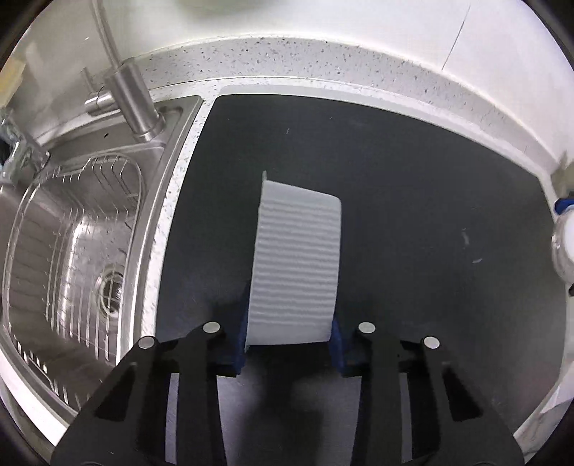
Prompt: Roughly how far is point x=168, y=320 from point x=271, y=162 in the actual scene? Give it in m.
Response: Approximately 0.141m.

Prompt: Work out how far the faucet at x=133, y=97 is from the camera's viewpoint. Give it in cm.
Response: 14.0cm, roughly.

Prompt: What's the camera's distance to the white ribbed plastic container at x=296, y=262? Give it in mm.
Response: It's 91mm away.

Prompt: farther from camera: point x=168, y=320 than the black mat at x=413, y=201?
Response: No.

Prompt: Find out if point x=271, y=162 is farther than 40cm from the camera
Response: No.

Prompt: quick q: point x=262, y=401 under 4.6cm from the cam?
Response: No.

